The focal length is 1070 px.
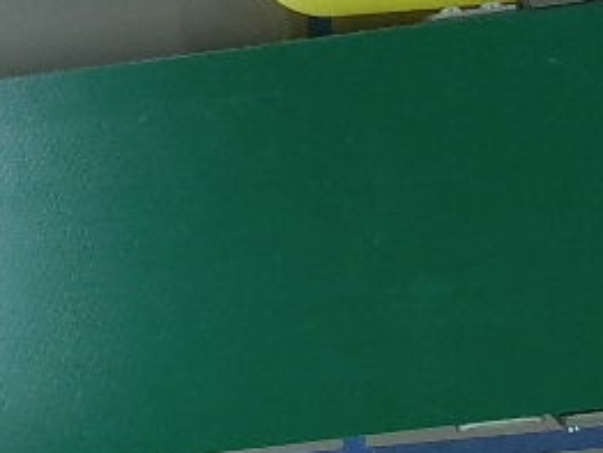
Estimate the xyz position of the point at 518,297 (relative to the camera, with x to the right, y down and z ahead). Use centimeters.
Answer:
(8.2, 2.7, 40.2)

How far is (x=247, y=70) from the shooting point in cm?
39.8

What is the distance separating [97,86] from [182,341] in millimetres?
100

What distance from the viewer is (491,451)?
18.87 inches

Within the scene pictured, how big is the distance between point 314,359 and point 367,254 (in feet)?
0.147

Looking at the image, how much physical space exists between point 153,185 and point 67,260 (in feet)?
0.142

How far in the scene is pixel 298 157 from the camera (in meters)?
0.400

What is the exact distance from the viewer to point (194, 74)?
39.8 cm

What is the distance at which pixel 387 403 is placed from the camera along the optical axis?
404mm

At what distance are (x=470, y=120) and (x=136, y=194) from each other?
126 millimetres

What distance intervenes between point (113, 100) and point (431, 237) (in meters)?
0.128

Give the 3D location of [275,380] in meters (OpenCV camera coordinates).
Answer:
(-0.010, 0.059, 0.404)

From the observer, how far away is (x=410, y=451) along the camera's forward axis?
1.572ft

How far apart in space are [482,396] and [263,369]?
0.084 m

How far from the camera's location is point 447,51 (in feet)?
1.302

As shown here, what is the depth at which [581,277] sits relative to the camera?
0.401 meters

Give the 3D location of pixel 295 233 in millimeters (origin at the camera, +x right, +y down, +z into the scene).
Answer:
(-2, 3, 401)

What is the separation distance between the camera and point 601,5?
39.5 cm
